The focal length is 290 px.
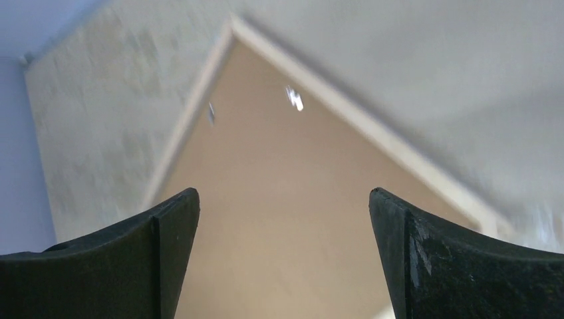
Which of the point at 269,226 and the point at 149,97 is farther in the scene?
the point at 149,97

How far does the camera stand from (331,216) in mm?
299

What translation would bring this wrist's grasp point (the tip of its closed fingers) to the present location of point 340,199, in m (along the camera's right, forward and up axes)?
(0.055, 0.143, -0.020)

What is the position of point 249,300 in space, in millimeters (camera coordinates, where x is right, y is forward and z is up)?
(-48, 368, -175)

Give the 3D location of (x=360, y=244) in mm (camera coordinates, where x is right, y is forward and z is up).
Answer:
(72, 287, -80)

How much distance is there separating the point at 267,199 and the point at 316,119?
0.11m

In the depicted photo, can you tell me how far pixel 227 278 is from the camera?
0.39 m

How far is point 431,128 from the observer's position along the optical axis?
247 mm

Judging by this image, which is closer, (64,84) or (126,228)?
(126,228)

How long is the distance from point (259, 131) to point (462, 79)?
20.5 cm

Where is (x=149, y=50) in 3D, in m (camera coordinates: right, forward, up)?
(-0.199, 0.416, 0.166)

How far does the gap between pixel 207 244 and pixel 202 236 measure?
1.3 centimetres

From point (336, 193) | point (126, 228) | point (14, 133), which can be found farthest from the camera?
point (14, 133)

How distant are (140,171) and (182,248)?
38.2 centimetres

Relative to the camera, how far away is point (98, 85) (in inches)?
19.35

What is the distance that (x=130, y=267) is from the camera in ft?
0.27

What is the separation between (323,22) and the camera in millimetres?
284

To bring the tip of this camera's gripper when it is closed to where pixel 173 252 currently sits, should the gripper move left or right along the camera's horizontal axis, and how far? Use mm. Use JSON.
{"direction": "left", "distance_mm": 44}

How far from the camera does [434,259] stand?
0.09 metres

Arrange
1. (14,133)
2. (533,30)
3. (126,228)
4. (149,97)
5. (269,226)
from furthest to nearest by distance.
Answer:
(14,133), (149,97), (269,226), (533,30), (126,228)

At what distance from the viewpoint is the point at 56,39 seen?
21.57 inches

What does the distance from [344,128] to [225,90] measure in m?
0.16

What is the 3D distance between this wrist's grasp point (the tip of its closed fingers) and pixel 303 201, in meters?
0.17

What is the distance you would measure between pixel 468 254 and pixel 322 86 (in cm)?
24.3

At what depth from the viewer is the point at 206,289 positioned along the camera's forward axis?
407 millimetres

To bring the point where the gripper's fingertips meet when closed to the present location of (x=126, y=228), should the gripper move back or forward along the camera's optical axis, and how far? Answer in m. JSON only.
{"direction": "back", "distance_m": 0.058}

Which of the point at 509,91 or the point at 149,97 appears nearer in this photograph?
the point at 509,91
